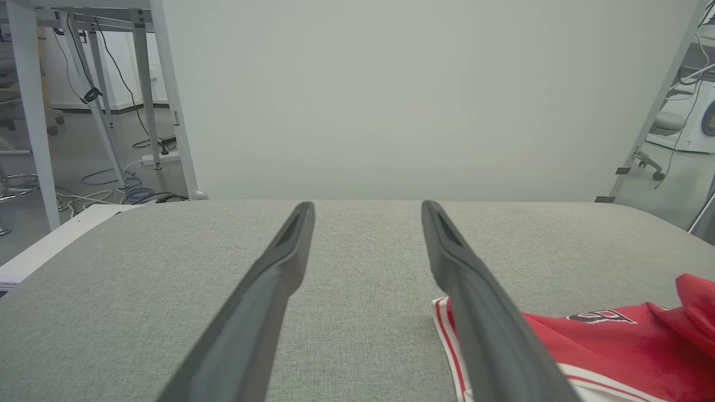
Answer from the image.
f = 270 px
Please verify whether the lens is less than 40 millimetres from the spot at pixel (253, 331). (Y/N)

N

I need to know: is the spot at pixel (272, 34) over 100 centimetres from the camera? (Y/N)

N

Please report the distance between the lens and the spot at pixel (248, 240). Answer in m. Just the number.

0.370

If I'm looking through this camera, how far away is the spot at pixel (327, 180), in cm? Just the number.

74.7

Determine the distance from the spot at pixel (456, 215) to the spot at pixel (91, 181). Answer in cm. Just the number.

173.4

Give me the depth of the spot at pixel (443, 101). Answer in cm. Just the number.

65.5

